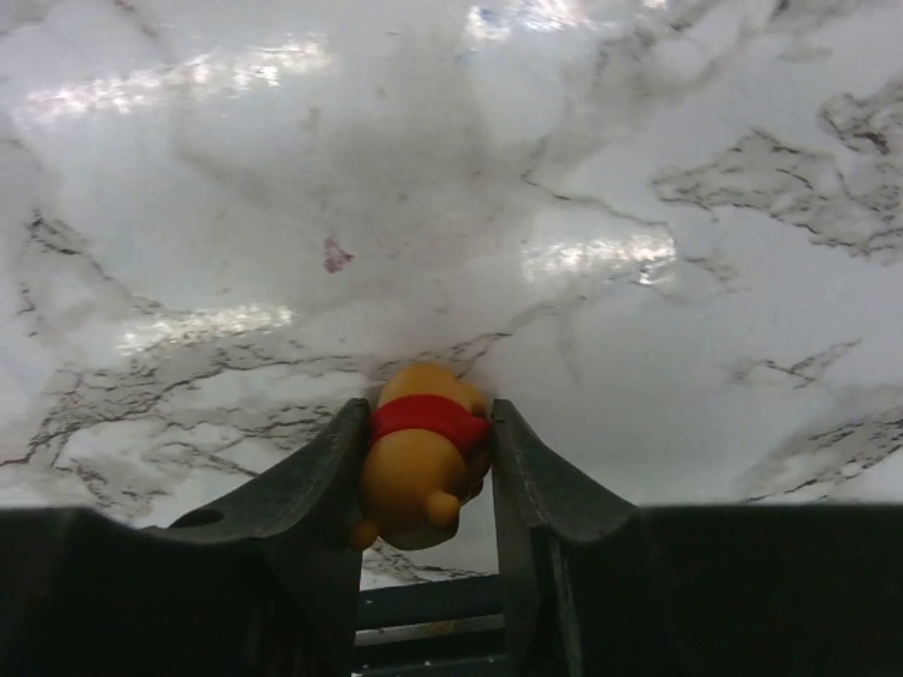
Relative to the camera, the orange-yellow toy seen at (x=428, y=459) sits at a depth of 11.7 centimetres.
